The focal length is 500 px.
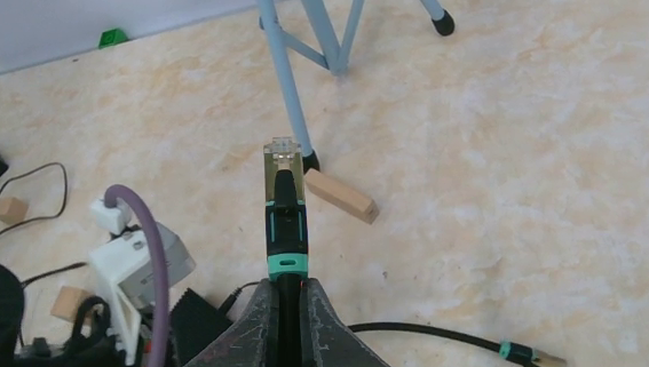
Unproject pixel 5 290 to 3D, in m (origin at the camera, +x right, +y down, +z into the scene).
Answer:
(-0.143, 0.048, 0.213)

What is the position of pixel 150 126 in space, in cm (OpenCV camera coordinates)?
(-22.0, -7.2, 62.3)

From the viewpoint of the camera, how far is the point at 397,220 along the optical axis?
1.454 ft

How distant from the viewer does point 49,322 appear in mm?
502

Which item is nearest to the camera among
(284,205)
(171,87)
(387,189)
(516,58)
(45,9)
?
(284,205)

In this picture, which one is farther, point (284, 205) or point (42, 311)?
point (42, 311)

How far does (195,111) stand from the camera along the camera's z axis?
61.1 cm

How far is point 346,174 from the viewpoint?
0.49 metres

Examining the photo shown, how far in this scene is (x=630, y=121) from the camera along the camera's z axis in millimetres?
426

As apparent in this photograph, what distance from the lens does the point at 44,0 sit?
738 millimetres

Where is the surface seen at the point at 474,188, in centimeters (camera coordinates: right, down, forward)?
(13.0, 0.5, 43.7)

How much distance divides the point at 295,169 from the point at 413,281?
0.939 ft

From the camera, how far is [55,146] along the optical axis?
26.27 inches

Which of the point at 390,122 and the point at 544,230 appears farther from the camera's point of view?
the point at 390,122

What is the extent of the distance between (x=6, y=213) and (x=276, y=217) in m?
0.59

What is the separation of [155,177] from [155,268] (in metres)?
0.33

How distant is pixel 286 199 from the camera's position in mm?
141

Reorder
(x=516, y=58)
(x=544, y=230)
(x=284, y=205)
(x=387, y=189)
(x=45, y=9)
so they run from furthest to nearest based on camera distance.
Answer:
(x=45, y=9), (x=516, y=58), (x=387, y=189), (x=544, y=230), (x=284, y=205)

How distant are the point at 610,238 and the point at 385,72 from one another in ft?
0.91

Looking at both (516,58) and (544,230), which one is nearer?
(544,230)

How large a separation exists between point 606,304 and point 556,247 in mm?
54

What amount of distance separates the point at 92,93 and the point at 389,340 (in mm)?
561

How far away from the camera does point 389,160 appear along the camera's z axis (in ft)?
1.58
